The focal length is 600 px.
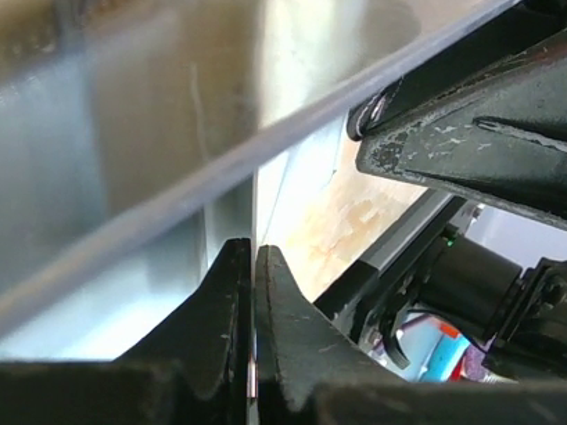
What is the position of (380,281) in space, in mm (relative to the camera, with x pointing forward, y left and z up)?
(380, -60, -43)

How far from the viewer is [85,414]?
0.106 ft

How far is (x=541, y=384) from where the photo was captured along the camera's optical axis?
35 millimetres

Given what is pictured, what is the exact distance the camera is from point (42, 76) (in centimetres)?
9.9

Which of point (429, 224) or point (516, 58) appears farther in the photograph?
point (429, 224)

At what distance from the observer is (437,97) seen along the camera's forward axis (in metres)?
0.171

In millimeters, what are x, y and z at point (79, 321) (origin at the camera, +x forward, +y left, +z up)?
(152, 52, -28)

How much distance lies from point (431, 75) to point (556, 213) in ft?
0.184

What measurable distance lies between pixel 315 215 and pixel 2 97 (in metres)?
0.157

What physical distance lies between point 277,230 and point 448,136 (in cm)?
7.1

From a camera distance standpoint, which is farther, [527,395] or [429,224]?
[429,224]

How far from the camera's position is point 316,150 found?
0.205 meters

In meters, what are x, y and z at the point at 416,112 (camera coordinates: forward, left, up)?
(0.173, -0.038, 0.029)

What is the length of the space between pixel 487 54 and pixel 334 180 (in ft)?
0.241

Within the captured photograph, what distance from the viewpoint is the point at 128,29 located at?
0.354ft

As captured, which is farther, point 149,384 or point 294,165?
point 294,165

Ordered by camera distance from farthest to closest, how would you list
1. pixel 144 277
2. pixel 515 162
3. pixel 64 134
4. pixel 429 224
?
pixel 429 224, pixel 515 162, pixel 144 277, pixel 64 134

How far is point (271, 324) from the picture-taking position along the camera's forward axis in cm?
9.4

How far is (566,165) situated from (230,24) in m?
0.117

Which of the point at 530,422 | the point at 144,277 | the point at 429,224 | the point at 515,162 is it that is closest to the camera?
the point at 530,422

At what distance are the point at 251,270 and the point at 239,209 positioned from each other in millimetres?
58

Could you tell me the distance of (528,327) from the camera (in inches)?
14.85

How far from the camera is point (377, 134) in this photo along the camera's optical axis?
0.576 ft
